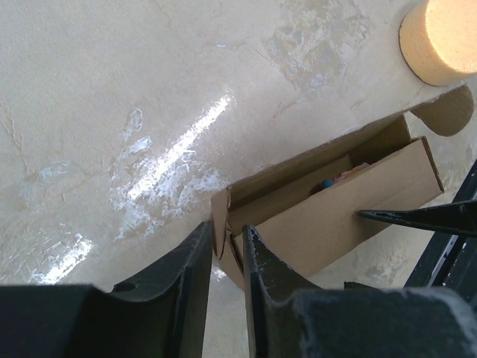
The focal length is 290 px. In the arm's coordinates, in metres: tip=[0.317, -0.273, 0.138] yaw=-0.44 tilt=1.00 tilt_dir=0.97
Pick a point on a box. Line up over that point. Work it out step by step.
Box: pixel (310, 229)
Where the gripper would land: (199, 226)
Gap right in the picture ≈ 0.064 m
Gap up in the picture ≈ -0.001 m
Picture right, in the arm's axes = (cos(yaw), sin(yaw)) = (cos(-0.44), sin(-0.44)) = (0.905, -0.426)
Picture up, in the arm's axes = (-sin(yaw), cos(yaw)) = (0.426, 0.905)
Move = gap right × picture right + gap up × picture up = 0.064 × (0.905, -0.426) + (-0.001) × (0.426, 0.905) = (0.057, -0.028) m
Goal = tip + move = (0.317, -0.273) + (0.057, -0.028) = (0.374, -0.301) m
Length of the move = √(0.057² + (-0.028)²) = 0.064 m
Lined up to begin with (within 0.02 m)? 0.064 ≥ 0.02, so no
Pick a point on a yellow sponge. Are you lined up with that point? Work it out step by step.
Yellow sponge: pixel (437, 33)
Where the gripper would land: (199, 226)
Gap right in the picture ≈ 0.257 m
Gap up in the picture ≈ 0.215 m
Picture right, in the arm's axes = (cos(yaw), sin(yaw)) = (cos(-0.44), sin(-0.44)) = (0.905, -0.426)
Picture up, in the arm's axes = (-sin(yaw), cos(yaw)) = (0.426, 0.905)
Move = gap right × picture right + gap up × picture up = 0.257 × (0.905, -0.426) + 0.215 × (0.426, 0.905) = (0.324, 0.085) m
Goal = tip + move = (0.317, -0.273) + (0.324, 0.085) = (0.641, -0.188) m
Length of the move = √(0.324² + 0.085²) = 0.335 m
Lined up (within 0.02 m)? 0.335 ≥ 0.02, so no
